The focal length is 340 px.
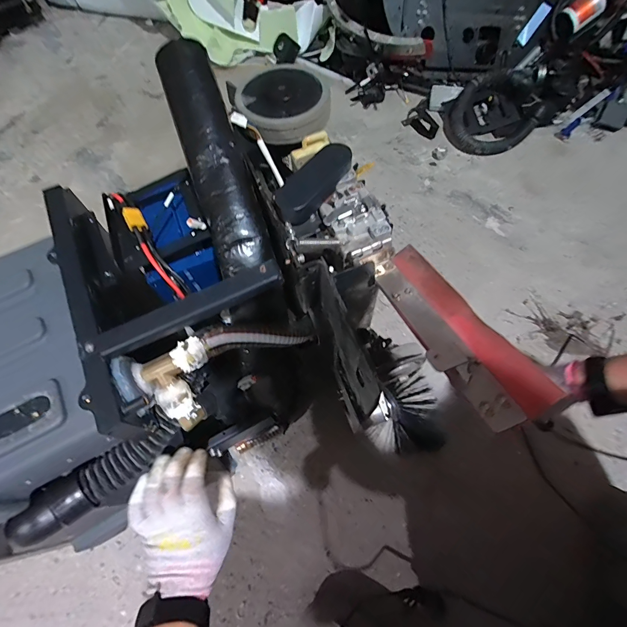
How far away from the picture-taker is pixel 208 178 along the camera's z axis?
1.340 feet

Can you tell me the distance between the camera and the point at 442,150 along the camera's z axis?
968 mm

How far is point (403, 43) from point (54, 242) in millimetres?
977

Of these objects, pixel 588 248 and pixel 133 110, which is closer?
pixel 588 248

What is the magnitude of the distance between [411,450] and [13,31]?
1973mm

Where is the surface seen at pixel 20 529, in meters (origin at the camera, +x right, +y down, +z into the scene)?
(-0.306, 0.225, 0.356)

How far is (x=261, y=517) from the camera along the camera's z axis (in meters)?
0.63

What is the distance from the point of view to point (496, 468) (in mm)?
657

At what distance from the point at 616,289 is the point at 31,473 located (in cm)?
111.7

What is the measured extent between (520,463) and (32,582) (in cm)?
90.0

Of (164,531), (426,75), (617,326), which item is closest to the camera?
(164,531)

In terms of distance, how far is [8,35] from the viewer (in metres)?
1.27

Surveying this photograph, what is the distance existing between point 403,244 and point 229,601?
2.692 feet

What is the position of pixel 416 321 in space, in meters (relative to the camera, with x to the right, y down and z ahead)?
(0.102, 0.008, 0.336)

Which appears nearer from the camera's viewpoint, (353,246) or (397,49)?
(353,246)

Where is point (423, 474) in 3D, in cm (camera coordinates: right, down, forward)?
(21.5, 31.3, 66.6)

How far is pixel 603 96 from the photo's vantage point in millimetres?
958

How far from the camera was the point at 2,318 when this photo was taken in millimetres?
373

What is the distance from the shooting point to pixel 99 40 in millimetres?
1251

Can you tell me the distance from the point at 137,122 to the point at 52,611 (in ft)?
3.96

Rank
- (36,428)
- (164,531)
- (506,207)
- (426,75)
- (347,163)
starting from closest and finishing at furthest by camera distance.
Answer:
(36,428) < (164,531) < (347,163) < (506,207) < (426,75)

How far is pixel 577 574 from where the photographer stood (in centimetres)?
56.6

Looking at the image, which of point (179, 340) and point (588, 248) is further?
point (588, 248)
